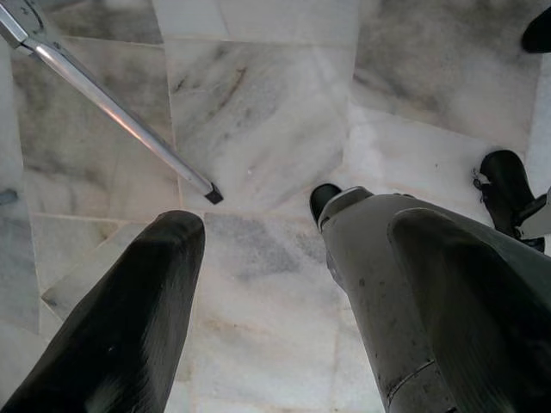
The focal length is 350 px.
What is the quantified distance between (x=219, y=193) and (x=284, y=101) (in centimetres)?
20.2

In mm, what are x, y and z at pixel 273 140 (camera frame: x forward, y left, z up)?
(631, 8, 120)

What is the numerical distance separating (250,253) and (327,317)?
183 mm

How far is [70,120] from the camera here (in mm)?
663

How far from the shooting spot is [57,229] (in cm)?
68.2

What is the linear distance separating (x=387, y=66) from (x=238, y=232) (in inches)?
15.50

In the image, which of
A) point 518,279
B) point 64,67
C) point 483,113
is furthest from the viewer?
point 483,113

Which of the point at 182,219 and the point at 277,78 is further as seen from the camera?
the point at 277,78

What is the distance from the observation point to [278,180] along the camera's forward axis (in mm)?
635

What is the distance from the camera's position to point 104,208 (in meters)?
0.669

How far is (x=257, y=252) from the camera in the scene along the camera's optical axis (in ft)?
2.123

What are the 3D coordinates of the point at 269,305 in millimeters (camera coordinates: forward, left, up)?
(652, 14, -180)

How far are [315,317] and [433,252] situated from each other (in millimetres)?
598

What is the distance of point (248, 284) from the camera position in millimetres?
653

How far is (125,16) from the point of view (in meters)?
0.641

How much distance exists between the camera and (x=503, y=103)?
597mm

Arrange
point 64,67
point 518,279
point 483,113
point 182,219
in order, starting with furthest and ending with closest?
point 483,113 → point 64,67 → point 182,219 → point 518,279

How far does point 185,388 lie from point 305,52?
667 millimetres

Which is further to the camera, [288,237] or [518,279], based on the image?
[288,237]

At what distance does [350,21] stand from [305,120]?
187 mm

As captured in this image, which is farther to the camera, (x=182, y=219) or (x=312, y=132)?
(x=312, y=132)

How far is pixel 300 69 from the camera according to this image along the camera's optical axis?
0.620 m

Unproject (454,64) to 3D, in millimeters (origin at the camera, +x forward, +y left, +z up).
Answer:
(599, -303, 247)
